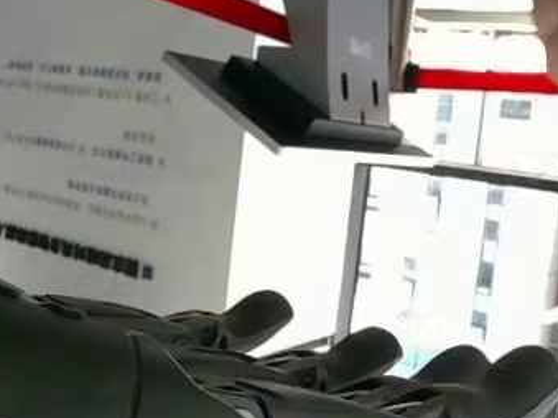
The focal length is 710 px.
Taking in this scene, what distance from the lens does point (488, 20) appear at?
3588mm

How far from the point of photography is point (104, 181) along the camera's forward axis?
11.868 feet

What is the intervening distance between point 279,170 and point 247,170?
226 mm

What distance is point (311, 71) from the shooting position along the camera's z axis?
3.956 ft

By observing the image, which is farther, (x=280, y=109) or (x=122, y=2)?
(x=122, y=2)

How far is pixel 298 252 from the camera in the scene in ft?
11.846

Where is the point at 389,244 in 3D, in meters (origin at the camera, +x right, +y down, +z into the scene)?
(0.625, 0.197, 3.930)

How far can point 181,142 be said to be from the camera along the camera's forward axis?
132.39 inches

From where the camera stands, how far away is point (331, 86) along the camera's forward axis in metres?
1.194

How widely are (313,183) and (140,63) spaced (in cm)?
103.0

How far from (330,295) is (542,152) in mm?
1367

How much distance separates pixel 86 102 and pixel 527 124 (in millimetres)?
2240

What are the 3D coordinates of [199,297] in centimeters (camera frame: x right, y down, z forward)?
(-34.4, 39.6, 328.6)

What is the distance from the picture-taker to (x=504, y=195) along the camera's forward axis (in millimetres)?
3524

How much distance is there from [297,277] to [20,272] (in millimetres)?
1485

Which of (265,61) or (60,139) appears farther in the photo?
(60,139)

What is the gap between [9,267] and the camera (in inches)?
157.44

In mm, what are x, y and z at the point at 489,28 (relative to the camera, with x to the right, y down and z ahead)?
(1108, -946, 3584)

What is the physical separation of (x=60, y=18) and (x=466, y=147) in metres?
2.248

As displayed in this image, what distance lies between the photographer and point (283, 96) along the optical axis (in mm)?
1203
